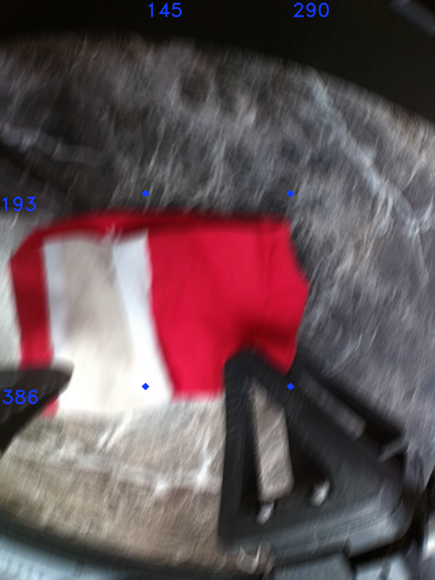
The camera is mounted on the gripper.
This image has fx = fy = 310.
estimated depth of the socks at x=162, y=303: 12.5 cm
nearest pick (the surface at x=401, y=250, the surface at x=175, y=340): the surface at x=175, y=340
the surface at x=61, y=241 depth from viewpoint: 11.1 cm
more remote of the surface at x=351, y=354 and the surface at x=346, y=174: the surface at x=351, y=354
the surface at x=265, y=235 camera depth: 12.9 cm
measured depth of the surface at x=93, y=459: 15.7 cm
